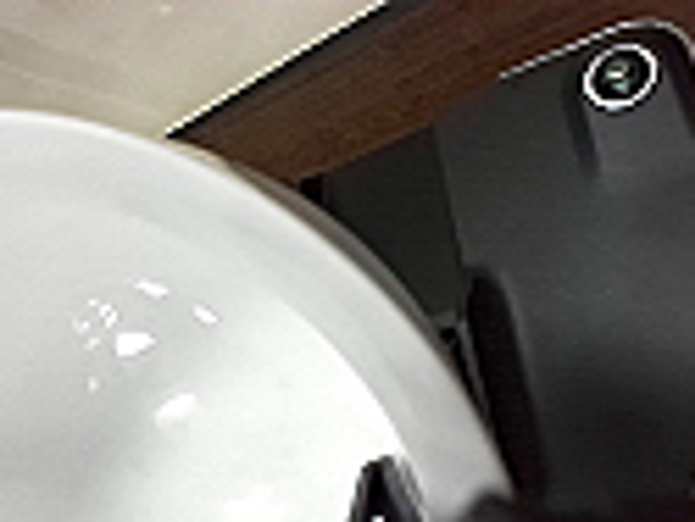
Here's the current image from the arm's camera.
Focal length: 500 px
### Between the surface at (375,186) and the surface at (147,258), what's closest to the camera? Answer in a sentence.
The surface at (147,258) is closer.

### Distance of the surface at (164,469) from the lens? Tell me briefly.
Close to 15.9 cm.

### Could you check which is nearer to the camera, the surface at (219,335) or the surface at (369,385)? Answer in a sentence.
It's the surface at (369,385).

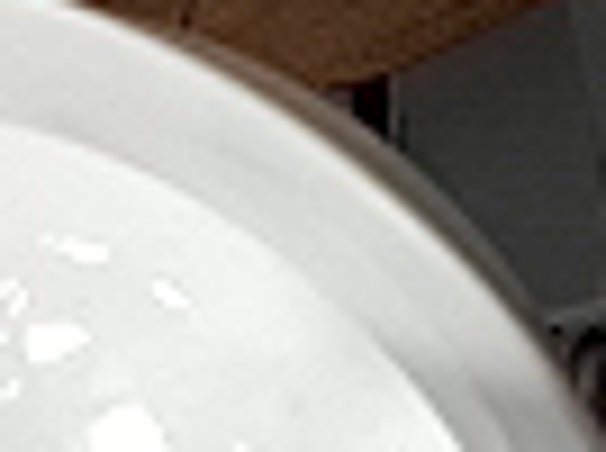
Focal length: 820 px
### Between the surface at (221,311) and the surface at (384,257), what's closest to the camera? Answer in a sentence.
The surface at (384,257) is closer.

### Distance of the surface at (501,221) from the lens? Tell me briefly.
Close to 56.0 cm.

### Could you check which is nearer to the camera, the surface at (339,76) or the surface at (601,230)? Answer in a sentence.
It's the surface at (601,230).

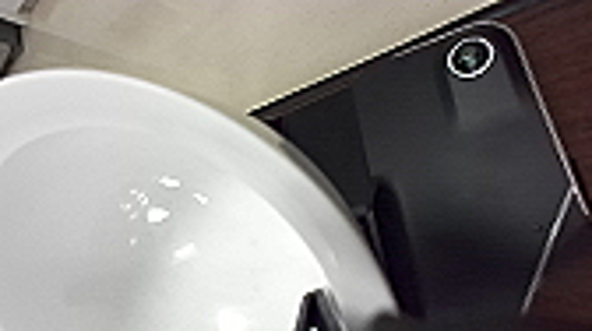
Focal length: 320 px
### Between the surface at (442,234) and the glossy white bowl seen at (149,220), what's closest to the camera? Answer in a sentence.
The glossy white bowl seen at (149,220) is closer.

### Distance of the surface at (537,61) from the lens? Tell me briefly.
Close to 40.2 cm.

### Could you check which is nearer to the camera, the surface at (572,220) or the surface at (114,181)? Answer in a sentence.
It's the surface at (114,181).

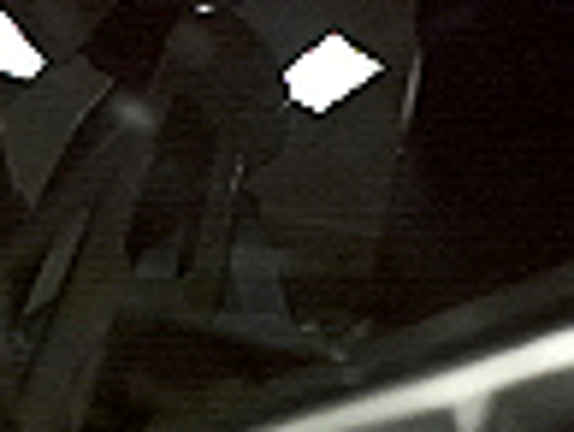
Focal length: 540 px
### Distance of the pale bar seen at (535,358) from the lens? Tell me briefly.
Close to 9.1 cm.

